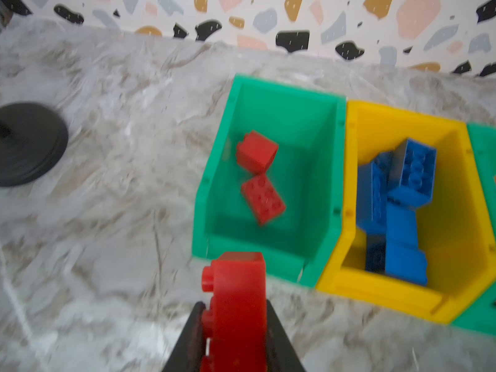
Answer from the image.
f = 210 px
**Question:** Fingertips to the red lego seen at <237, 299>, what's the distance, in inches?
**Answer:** about 1.0 inches

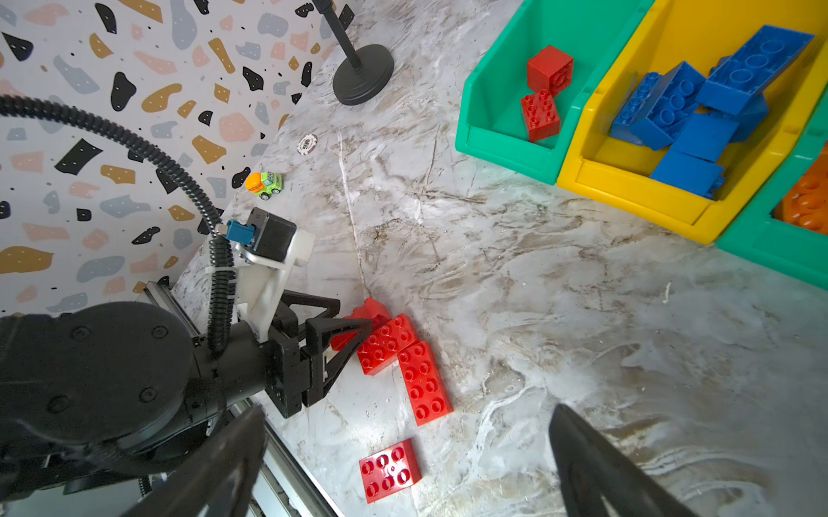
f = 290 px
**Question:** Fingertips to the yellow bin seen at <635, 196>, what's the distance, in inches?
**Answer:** about 10.0 inches

